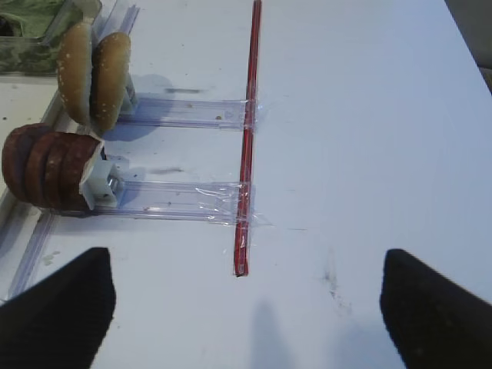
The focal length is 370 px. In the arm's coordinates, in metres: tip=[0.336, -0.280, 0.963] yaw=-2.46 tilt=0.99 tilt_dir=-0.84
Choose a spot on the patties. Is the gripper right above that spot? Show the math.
Patties: pixel (47, 166)
Going straight down, the gripper lands at: (263, 364)
Offset right in the picture: about -0.157 m
Offset up in the picture: about 0.126 m
Picture right, in the arm's axes = (cos(yaw), sin(yaw)) = (cos(-2.46), sin(-2.46)) = (-0.777, -0.630)
Picture up, in the arm's axes = (-sin(yaw), cos(yaw)) = (0.630, -0.777)
Move = offset right * picture right + offset up * picture up = -0.157 * (-0.777, -0.630) + 0.126 * (0.630, -0.777) = (0.201, 0.001) m
Target = tip + move = (0.336, -0.280) + (0.201, 0.001) = (0.537, -0.279) m
Distance to move = sqrt(0.201^2 + 0.001^2) = 0.201 m
Lined up (within 0.02 m)? 0.201 >= 0.02, so no
